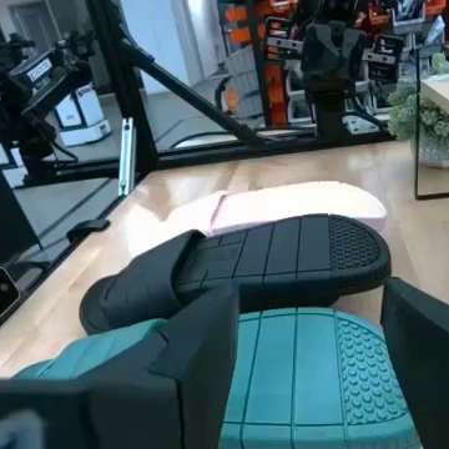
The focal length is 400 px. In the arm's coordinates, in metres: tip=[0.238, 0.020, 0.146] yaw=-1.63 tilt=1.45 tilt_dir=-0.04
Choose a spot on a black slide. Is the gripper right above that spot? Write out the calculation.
Black slide: pixel (308, 260)
Spot straight below the gripper: below the picture
Gap right in the picture ≈ 0.002 m
Gap up in the picture ≈ 0.166 m
Picture right, in the arm's axes = (cos(yaw), sin(yaw)) = (cos(-1.63), sin(-1.63)) = (-0.059, -0.998)
Picture up, in the arm's axes = (-sin(yaw), cos(yaw)) = (0.998, -0.059)
Move = gap right · picture right + gap up · picture up = 0.002 · (-0.059, -0.998) + 0.166 · (0.998, -0.059) = (0.166, -0.012) m
Goal = tip + move = (0.238, 0.020) + (0.166, -0.012) = (0.404, 0.008) m
Length of the move = √(0.166² + (-0.012)²) = 0.166 m
Lined up (within 0.02 m)? 0.166 ≥ 0.02, so no
